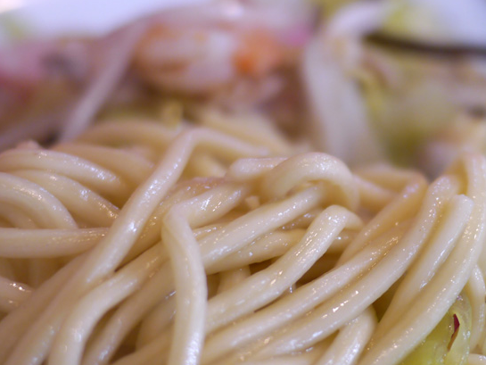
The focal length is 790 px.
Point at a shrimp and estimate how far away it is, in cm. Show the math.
Pixel: (220, 45)
Edge pixels: (133, 62), (310, 25)
Size in the image = sqrt((310 - 133)^2 + (62 - 25)^2) = 181 px
Real size: about 4.3 cm
Depth = focal length * real size / size in the image = 790 * 4.3 / 181 = 18.8 cm
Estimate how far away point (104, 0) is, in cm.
23.7
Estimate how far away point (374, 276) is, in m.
0.104
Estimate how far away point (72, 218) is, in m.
0.109
